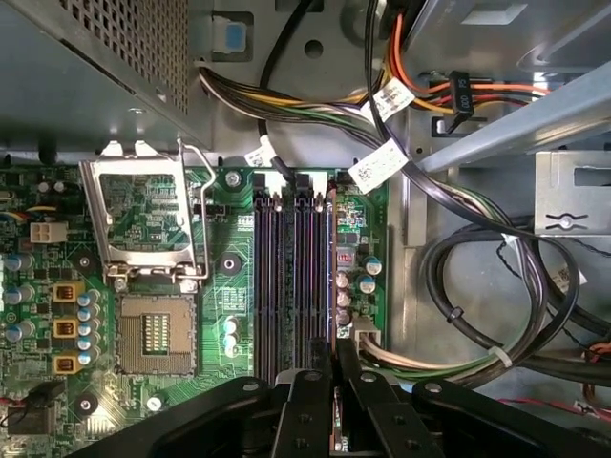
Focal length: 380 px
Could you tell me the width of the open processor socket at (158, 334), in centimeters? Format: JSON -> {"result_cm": 4.0}
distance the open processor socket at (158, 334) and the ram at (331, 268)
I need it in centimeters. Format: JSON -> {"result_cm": 9.6}
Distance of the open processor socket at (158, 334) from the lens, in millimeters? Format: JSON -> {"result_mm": 194}
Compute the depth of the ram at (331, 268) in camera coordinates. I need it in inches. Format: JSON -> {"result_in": 7.3}
